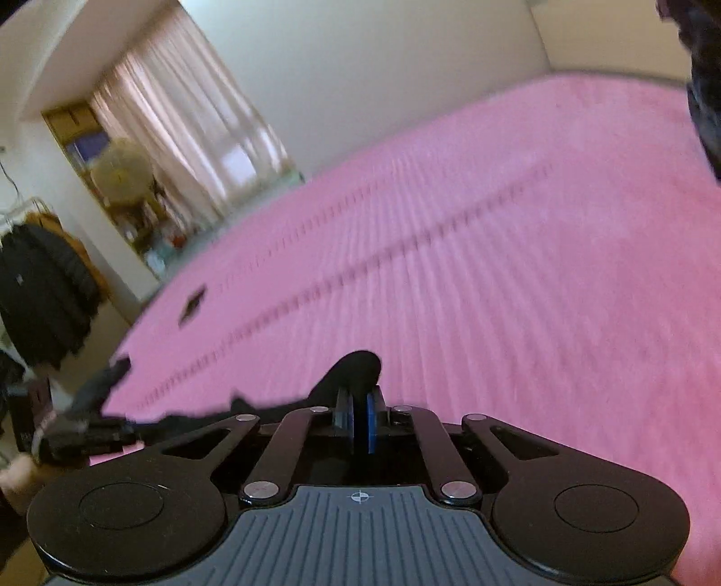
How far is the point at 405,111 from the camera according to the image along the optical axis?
46.33 inches

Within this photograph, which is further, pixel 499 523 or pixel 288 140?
pixel 288 140

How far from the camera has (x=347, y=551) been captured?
0.042 m

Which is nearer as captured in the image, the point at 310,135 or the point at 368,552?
the point at 368,552

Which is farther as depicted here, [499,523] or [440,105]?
[440,105]

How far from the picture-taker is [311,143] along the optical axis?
128.5 cm

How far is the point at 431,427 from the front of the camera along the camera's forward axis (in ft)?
0.282

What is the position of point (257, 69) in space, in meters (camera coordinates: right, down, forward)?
(-0.420, -1.019, 1.072)

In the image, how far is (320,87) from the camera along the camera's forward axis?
1.125 metres

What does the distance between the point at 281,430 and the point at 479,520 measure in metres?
0.056

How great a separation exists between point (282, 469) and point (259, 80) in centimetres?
150.3

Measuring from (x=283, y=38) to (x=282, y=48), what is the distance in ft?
0.149

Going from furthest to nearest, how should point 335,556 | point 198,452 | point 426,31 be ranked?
point 426,31
point 198,452
point 335,556

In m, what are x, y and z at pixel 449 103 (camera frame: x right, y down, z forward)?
(0.381, -0.860, 1.133)

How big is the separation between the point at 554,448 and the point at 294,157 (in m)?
1.477

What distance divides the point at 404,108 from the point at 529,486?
56.07 inches

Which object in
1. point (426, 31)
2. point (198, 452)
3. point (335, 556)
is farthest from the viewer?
point (426, 31)

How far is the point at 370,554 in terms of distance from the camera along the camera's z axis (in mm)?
41

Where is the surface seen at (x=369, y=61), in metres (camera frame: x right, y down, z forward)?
(0.046, -0.998, 1.046)

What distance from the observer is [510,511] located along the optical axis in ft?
0.156

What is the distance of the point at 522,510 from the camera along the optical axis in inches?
1.86

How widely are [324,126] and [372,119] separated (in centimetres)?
20.3

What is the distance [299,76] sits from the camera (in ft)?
3.593
